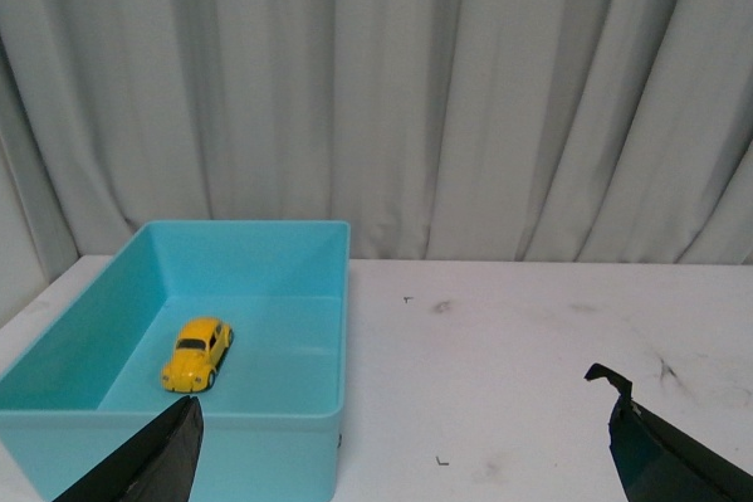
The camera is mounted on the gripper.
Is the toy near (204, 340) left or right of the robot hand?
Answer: left
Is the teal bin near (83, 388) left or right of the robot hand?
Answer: left
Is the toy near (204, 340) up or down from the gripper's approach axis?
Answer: down
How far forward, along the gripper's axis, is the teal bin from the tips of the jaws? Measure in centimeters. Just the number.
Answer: 25.6
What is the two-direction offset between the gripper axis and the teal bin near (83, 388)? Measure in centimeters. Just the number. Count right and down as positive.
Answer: (-23.9, 21.7)
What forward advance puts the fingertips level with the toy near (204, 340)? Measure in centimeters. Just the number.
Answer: 30.7
